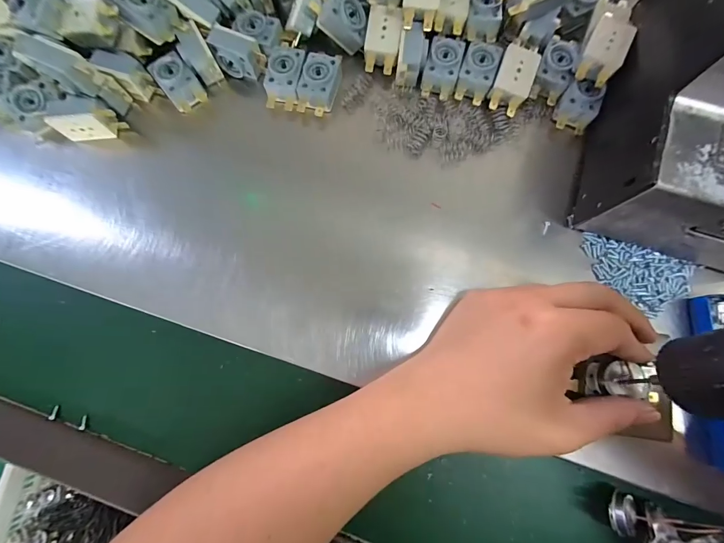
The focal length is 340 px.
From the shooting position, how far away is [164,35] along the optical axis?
26.4cm

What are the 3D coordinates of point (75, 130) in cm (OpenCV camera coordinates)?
(-22.2, -10.9, 26.5)

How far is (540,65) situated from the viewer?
26.6cm

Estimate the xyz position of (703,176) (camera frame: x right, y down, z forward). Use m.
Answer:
(0.180, -0.050, 0.180)

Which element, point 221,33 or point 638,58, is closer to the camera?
point 638,58

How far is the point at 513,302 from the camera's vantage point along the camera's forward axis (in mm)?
189

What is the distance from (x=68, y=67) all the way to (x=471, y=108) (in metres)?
0.290

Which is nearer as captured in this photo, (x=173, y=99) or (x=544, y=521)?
(x=544, y=521)

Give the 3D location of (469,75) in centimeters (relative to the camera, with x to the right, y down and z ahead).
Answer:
(8.4, -15.2, 26.6)

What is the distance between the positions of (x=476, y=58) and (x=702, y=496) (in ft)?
1.167

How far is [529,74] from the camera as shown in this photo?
260 mm

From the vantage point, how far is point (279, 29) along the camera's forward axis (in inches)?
11.14

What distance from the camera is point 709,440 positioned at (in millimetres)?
223

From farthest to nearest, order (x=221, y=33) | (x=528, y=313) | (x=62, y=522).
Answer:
(x=62, y=522)
(x=221, y=33)
(x=528, y=313)

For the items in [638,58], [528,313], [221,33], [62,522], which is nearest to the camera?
[528,313]

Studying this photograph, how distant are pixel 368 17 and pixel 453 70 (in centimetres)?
8.0

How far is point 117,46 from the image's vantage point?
26.9 cm

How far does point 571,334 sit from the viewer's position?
0.544 ft

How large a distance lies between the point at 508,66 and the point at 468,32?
0.046 meters

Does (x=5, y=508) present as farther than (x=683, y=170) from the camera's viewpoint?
Yes

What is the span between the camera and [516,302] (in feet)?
0.617

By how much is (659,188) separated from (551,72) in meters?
0.140

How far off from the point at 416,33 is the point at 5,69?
33.2cm
